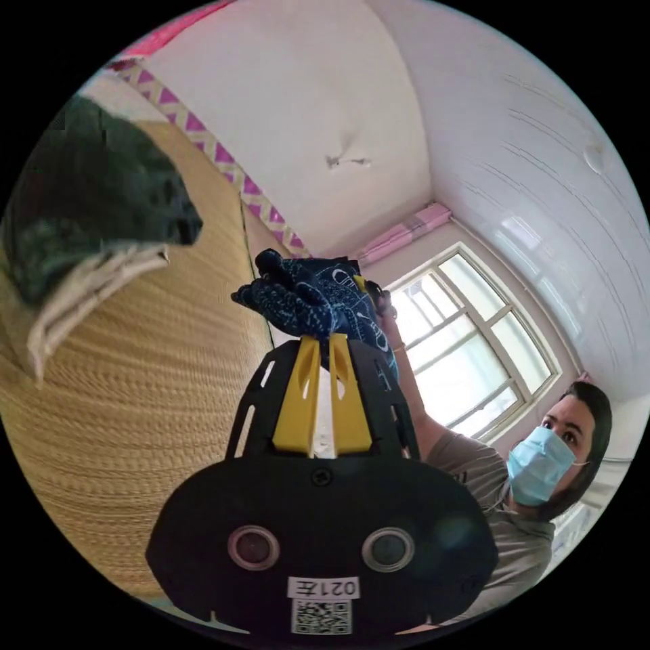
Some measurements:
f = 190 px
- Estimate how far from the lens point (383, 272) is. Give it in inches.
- 105.1 in.
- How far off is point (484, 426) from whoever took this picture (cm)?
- Approximately 170.2 cm.
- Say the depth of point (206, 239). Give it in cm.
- About 62.3 cm.
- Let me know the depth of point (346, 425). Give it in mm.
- Somewhere near 68 mm.
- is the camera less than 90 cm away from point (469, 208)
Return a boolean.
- false
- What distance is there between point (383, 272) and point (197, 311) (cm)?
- Looks like 266.0 cm.
